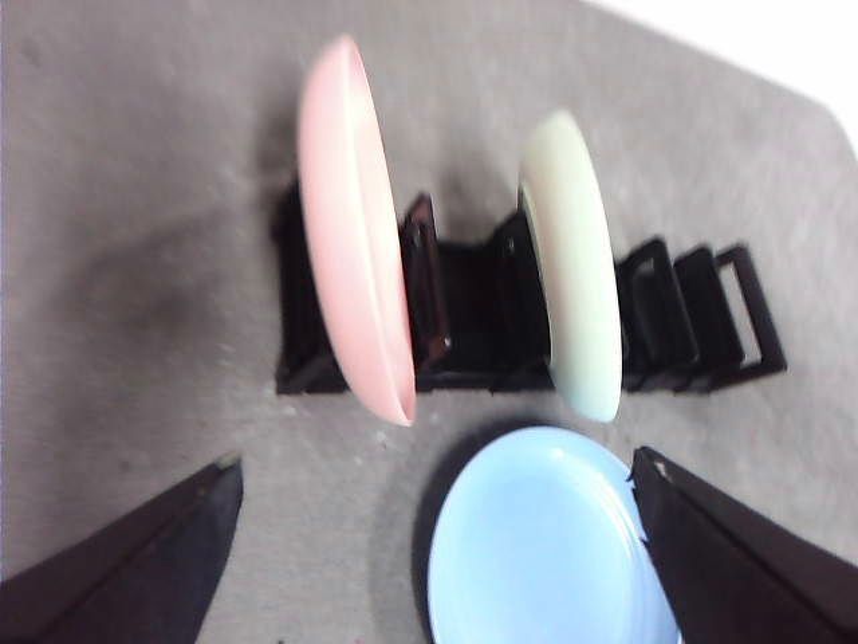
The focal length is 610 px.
how far left-right is the blue plate located at (x=543, y=544) relative to the hand
Roughly is fine.
right: 3 inches

Estimate the straight-line distance from the gripper tips to the rack located at (x=463, y=302). Roughly is fine.
about 13 inches

what depth is the pink plate located at (x=351, y=228) at
Roughly is fine.
about 10 inches

Find the left/right offset of the green plate located at (x=575, y=262) relative to the tips of the gripper. Roughly is fine.
right: 3 inches

Which one, up or down in the camera frame, makes the tool point straight at the blue plate located at (x=543, y=544)?
down

